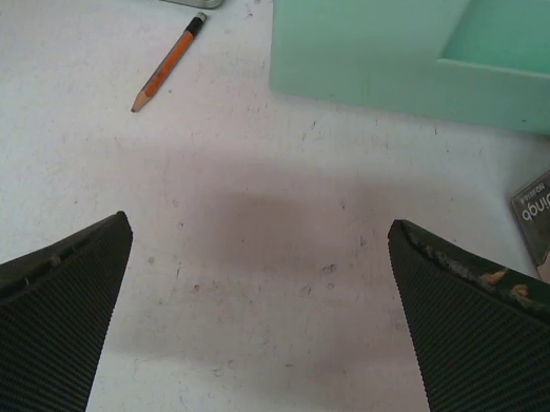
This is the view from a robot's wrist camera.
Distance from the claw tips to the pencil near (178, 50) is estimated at 5.9 in.
